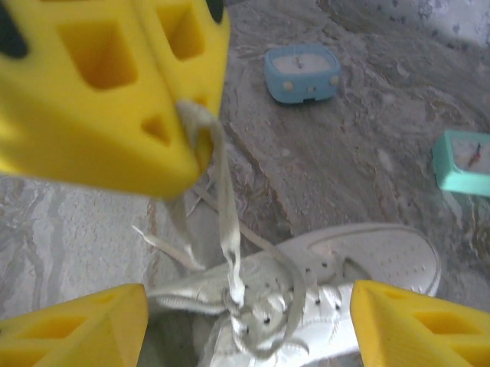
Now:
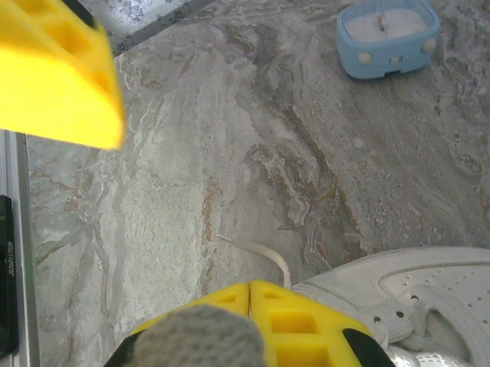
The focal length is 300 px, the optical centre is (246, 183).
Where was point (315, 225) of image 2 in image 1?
[253, 218]
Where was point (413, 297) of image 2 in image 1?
[333, 252]
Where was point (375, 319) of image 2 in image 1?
[306, 270]
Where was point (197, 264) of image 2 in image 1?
[143, 259]
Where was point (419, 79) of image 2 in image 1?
[328, 107]
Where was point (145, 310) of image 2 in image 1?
hidden
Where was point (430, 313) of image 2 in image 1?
[345, 261]
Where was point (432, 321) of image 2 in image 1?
[347, 267]
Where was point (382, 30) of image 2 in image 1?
[299, 67]
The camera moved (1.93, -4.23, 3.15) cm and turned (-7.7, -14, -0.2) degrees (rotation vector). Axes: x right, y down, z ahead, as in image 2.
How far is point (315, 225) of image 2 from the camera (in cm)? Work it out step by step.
In image 1: (253, 218)
Lens distortion: small
Corrected for the turn = (253, 218) rotated by (7.7, 14, 0.2) degrees = (328, 178)
Parallax in y = 178 − 225 = -47 px
Pixels from centre = 178 − 183 = -5 px
Depth = (focal length × move down − pixels from centre × move ahead) ÷ parallax = (300 × (-4.23) − (-5) × 3.15) ÷ (-47) = (-1269 − (-15.75)) ÷ (-47) = -1253.25 ÷ (-47) = 26.7 cm
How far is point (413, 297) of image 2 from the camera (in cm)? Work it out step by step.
In image 1: (333, 252)
Lens distortion: small
Corrected for the turn = (333, 252) rotated by (7.7, 14, 0.2) degrees = (417, 216)
Parallax in y = 216 − 297 = -81 px
Pixels from centre = 216 − 183 = 33 px
Depth = (focal length × move down − pixels from centre × move ahead) ÷ parallax = (300 × (-4.23) − 33 × 3.15) ÷ (-81) = (-1269 − 103.95) ÷ (-81) = -1372.95 ÷ (-81) = 16.9 cm
